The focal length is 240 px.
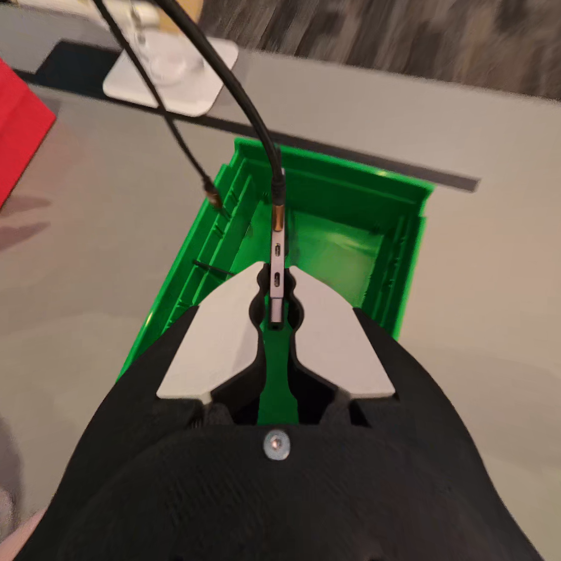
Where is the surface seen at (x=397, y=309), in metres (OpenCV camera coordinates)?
(0.101, 0.025, 0.204)

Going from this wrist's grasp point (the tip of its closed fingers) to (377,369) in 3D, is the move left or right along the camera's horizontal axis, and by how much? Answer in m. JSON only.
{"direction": "right", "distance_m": 0.030}

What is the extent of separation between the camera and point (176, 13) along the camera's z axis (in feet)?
0.231

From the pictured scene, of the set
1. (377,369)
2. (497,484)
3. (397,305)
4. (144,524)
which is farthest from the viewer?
(497,484)

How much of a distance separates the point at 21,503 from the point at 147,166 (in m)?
0.483

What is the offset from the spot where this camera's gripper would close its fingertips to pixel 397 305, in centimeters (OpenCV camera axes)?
(10.4, 2.9, 6.2)

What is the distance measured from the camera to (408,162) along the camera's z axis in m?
0.343

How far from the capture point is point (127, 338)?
12.77 inches

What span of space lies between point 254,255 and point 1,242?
0.420 m

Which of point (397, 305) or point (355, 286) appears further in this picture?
point (355, 286)

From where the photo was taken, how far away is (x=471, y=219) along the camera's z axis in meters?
0.314

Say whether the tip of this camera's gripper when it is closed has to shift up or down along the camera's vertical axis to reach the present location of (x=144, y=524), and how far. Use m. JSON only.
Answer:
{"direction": "down", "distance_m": 0.048}

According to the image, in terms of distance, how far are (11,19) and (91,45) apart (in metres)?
0.241

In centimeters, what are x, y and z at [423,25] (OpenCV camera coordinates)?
(80.5, -143.6, 132.4)

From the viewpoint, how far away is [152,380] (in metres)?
0.067

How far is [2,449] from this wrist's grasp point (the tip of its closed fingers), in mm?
455

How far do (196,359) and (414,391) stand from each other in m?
0.064

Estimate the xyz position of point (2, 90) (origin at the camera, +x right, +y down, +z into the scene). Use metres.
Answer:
(-0.420, -0.287, 0.355)

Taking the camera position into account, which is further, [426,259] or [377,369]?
[426,259]

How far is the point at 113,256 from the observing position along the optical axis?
356mm

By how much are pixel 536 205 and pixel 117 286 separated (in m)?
0.585

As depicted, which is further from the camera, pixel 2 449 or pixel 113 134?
pixel 113 134

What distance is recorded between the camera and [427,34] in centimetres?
130.5

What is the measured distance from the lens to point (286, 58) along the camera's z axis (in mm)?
414

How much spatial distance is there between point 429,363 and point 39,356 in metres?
0.517

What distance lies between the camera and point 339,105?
0.380 meters

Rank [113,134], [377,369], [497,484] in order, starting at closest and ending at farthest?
1. [377,369]
2. [497,484]
3. [113,134]
